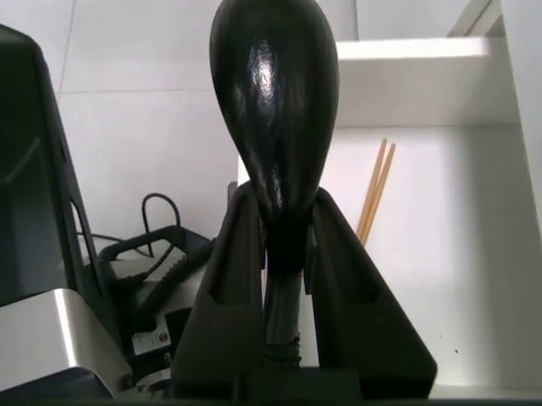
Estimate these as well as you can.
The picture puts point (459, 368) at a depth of 0.363 meters.
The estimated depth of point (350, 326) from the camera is 0.074 meters.
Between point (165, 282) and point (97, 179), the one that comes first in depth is point (165, 282).
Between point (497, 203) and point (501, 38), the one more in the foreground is point (501, 38).
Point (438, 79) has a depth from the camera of 0.354 meters.
